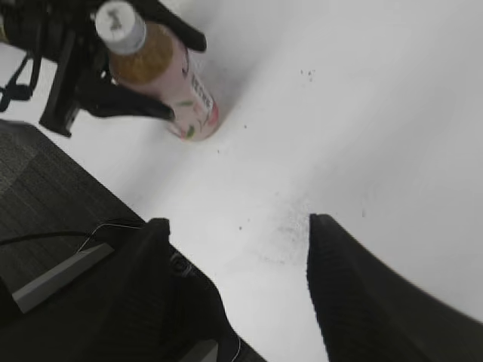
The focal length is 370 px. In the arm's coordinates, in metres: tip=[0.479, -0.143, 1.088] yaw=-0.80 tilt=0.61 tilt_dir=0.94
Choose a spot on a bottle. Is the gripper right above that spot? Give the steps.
Bottle: at (148, 58)
Where the gripper would land: (266, 235)
Offset right in the picture ≈ -0.075 m
Offset up in the picture ≈ 0.126 m
Picture right, in the arm's axes = (cos(yaw), sin(yaw)) = (cos(-0.80), sin(-0.80)) = (0.697, -0.717)
Picture up, in the arm's axes = (-sin(yaw), cos(yaw)) = (0.717, 0.697)
Move = offset right * picture right + offset up * picture up = -0.075 * (0.697, -0.717) + 0.126 * (0.717, 0.697) = (0.038, 0.142) m
Goal = tip + move = (0.479, -0.143) + (0.038, 0.142) = (0.517, -0.001) m
Length of the move = sqrt(0.038^2 + 0.142^2) = 0.147 m
Lined up (within 0.02 m)? 0.147 >= 0.02, so no
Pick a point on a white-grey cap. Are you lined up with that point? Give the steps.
White-grey cap: at (119, 26)
Where the gripper would land: (266, 235)
Offset right in the picture ≈ -0.086 m
Offset up in the picture ≈ 0.138 m
Picture right, in the arm's axes = (cos(yaw), sin(yaw)) = (cos(-0.80), sin(-0.80)) = (0.697, -0.717)
Picture up, in the arm's axes = (-sin(yaw), cos(yaw)) = (0.717, 0.697)
Move = offset right * picture right + offset up * picture up = -0.086 * (0.697, -0.717) + 0.138 * (0.717, 0.697) = (0.039, 0.158) m
Goal = tip + move = (0.479, -0.143) + (0.039, 0.158) = (0.518, 0.015) m
Length of the move = sqrt(0.039^2 + 0.158^2) = 0.163 m
Lined up (within 0.02 m)? 0.163 >= 0.02, so no
